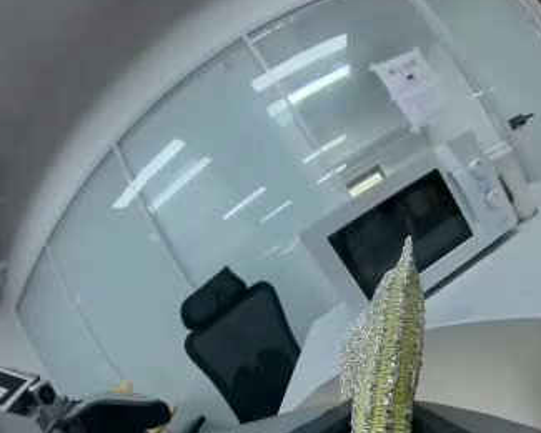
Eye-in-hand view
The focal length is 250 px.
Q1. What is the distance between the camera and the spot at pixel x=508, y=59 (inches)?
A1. 43.8 inches

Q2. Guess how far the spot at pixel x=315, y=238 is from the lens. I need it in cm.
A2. 48.2 centimeters

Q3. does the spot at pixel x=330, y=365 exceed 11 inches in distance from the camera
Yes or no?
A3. yes

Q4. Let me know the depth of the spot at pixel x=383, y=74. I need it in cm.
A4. 136.1 centimeters

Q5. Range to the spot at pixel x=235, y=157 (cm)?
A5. 158.1 centimeters

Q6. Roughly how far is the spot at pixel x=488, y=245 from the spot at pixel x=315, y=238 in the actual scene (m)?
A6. 0.369 meters

